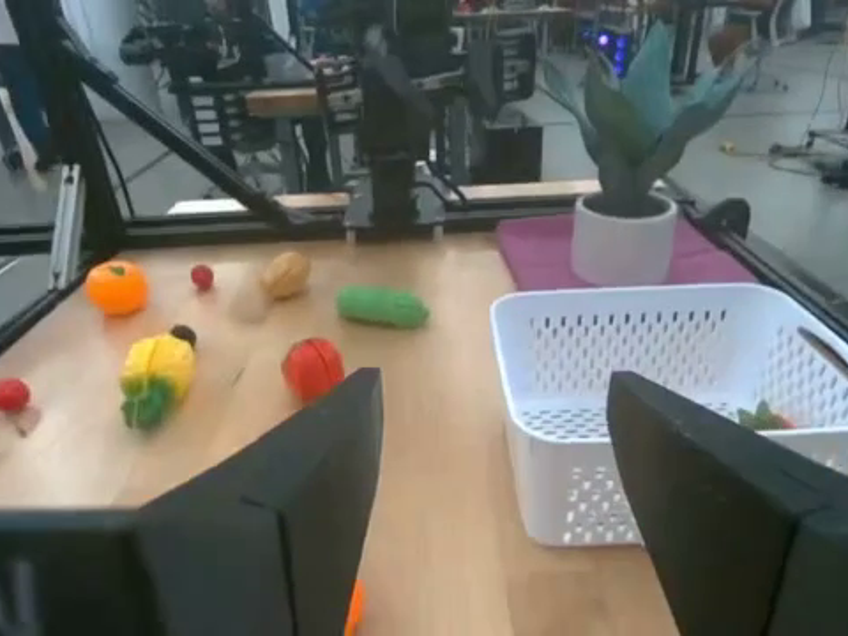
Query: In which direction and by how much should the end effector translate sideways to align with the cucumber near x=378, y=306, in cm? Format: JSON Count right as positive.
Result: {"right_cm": -6.8}
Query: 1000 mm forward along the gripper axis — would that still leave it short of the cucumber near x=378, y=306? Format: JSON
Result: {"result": false}
